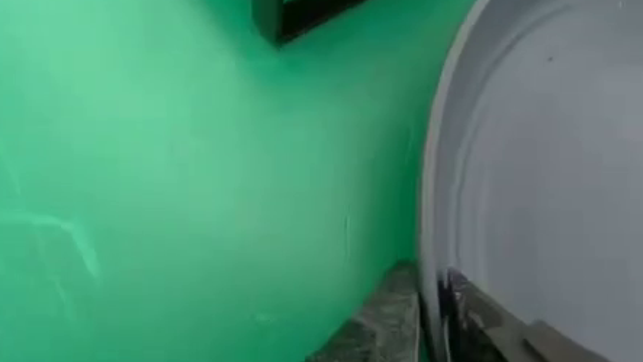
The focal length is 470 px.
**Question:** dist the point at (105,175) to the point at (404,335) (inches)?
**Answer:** In the real scene, the point at (105,175) and the point at (404,335) are separated by 3.3 inches, point to point.

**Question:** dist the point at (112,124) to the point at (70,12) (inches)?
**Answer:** In the real scene, the point at (112,124) and the point at (70,12) are separated by 1.2 inches, point to point.

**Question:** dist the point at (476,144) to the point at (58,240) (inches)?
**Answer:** In the real scene, the point at (476,144) and the point at (58,240) are separated by 4.1 inches, point to point.

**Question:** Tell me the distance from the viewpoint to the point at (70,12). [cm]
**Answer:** The estimated depth of the point at (70,12) from the camera is 12.6 centimetres.

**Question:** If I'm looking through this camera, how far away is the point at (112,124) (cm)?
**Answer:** The range from the camera to the point at (112,124) is 11.9 centimetres.

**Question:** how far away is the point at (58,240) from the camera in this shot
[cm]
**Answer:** The z-distance from the camera to the point at (58,240) is 11.1 centimetres.

